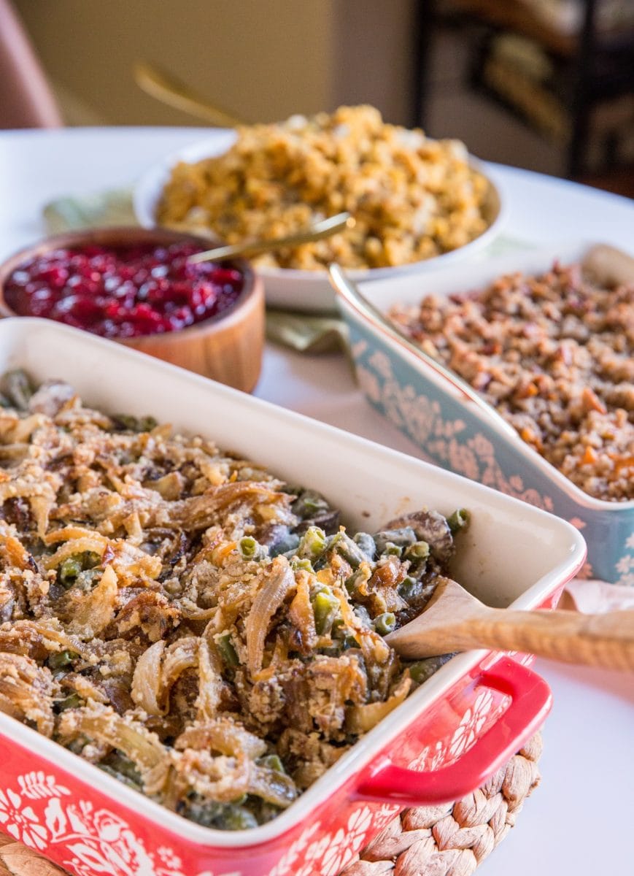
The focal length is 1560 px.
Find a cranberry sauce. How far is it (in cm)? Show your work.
Location: (123, 288)
Edge pixels: (4, 288), (241, 288)
Apparent span = 241 - 4 = 237 px
Real span ≈ 14.8 cm
Distance = focal length * real span / apparent span = 1560 * 14.8 / 237 = 97.4 cm
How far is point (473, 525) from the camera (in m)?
0.784
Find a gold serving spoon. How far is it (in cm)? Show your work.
Location: (276, 242)
Edge pixels: (189, 262), (354, 222)
Apparent span = sqrt((354 - 189)^2 + (262 - 222)^2) = 170 px
Real span ≈ 11.5 cm
Distance = focal length * real span / apparent span = 1560 * 11.5 / 170 = 105.5 cm
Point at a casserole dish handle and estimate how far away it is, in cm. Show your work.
Location: (478, 753)
Edge pixels: (364, 798), (548, 687)
Apparent span = sqrt((548 - 364)^2 + (798 - 687)^2) = 215 px
Real span ≈ 9.6 cm
Distance = focal length * real span / apparent span = 1560 * 9.6 / 215 = 69.7 cm
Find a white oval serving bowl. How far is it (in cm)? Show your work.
Location: (308, 281)
Edge pixels: (132, 200), (481, 250)
Apparent span = sqrt((481 - 132)^2 + (250 - 200)^2) = 353 px
Real span ≈ 24.4 cm
Distance = focal length * real span / apparent span = 1560 * 24.4 / 353 = 107.8 cm
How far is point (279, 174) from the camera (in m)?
1.144
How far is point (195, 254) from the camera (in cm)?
101.0
